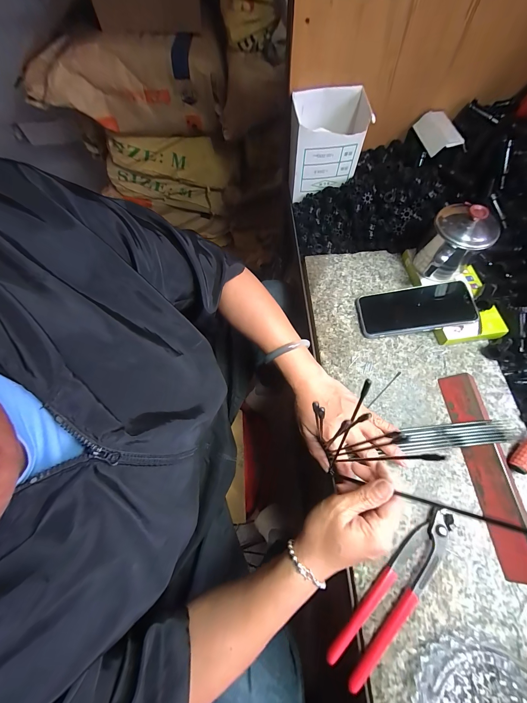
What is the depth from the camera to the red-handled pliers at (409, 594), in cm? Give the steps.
Opposite edges: (454, 523), (348, 683)
Real size across the line of sight: about 20.7 cm
Size in pixels = sqrt((454 - 348)^2 + (683 - 523)^2) = 192 px
Focal length: about 270 px
Distance = focal length * real size / size in pixels = 270 * 20.7 / 192 = 29.1 cm
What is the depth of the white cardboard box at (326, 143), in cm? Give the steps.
Opposite edges: (299, 91), (299, 202)
Real size across the line of sight: about 20.1 cm
Size in pixels = 202 - 91 = 111 px
Distance = focal length * real size / size in pixels = 270 * 20.1 / 111 = 48.9 cm
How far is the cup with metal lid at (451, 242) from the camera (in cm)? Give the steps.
Opposite edges: (415, 270), (489, 209)
Real size across the line of sight: about 14.1 cm
Size in pixels = sqrt((489 - 415)^2 + (270 - 209)^2) = 96 px
Distance = focal length * real size / size in pixels = 270 * 14.1 / 96 = 39.7 cm
